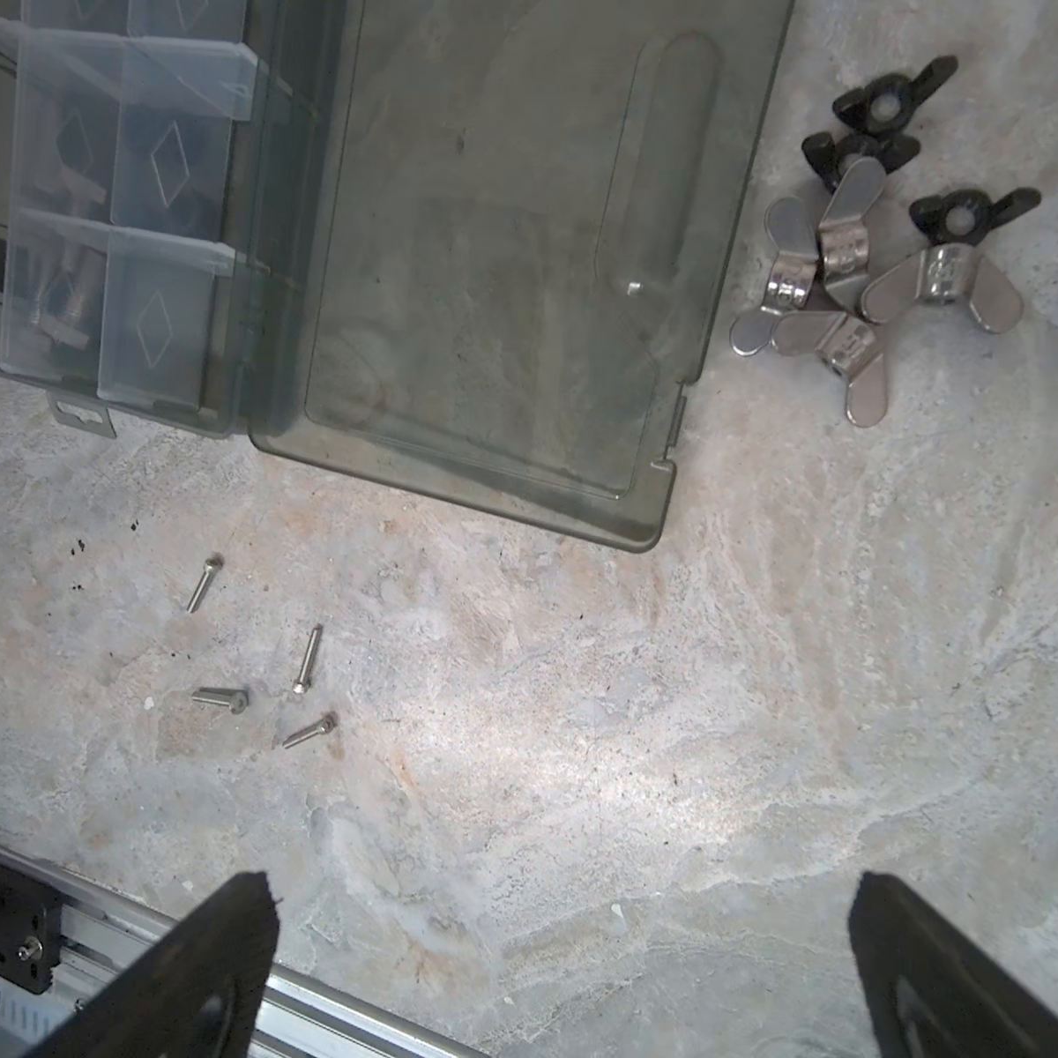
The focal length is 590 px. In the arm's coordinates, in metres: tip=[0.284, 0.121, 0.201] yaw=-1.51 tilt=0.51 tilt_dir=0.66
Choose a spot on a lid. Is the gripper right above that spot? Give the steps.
Lid: at (520, 229)
Going straight down, the gripper lands at: (676, 654)
Offset right in the picture ≈ -0.073 m
Offset up in the picture ≈ 0.186 m
Picture right, in the arm's axes = (cos(yaw), sin(yaw)) = (cos(-1.51), sin(-1.51)) = (0.061, -0.998)
Picture up, in the arm's axes = (-sin(yaw), cos(yaw)) = (0.998, 0.061)
Move = offset right * picture right + offset up * picture up = -0.073 * (0.061, -0.998) + 0.186 * (0.998, 0.061) = (0.181, 0.084) m
New position = tip + move = (0.284, 0.121) + (0.181, 0.084) = (0.465, 0.205) m
Length of the move = sqrt(0.181^2 + 0.084^2) = 0.200 m
Lined up (within 0.02 m)? 0.200 >= 0.02, so no
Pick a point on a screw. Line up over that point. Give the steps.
Screw: at (302, 681)
Going straight down, the gripper lands at: (676, 654)
Offset right in the picture ≈ -0.208 m
Offset up in the picture ≈ -0.025 m
Picture right, in the arm's axes = (cos(yaw), sin(yaw)) = (cos(-1.51), sin(-1.51)) = (0.061, -0.998)
Picture up, in the arm's axes = (-sin(yaw), cos(yaw)) = (0.998, 0.061)
Move = offset right * picture right + offset up * picture up = -0.208 * (0.061, -0.998) + (-0.025) * (0.998, 0.061) = (-0.038, 0.206) m
New position = tip + move = (0.284, 0.121) + (-0.038, 0.206) = (0.246, 0.327) m
Length of the move = sqrt((-0.038)^2 + 0.206^2) = 0.209 m
Lined up already (within 0.02 m)? 0.209 >= 0.02, so no
